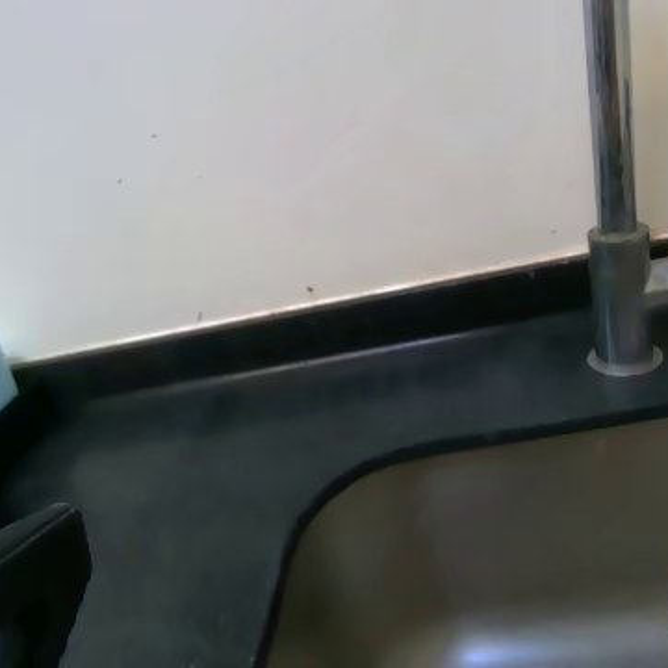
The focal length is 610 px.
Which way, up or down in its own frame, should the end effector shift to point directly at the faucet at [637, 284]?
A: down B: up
A
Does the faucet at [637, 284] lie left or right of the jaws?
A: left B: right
B
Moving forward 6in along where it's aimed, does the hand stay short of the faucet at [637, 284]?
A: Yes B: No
A
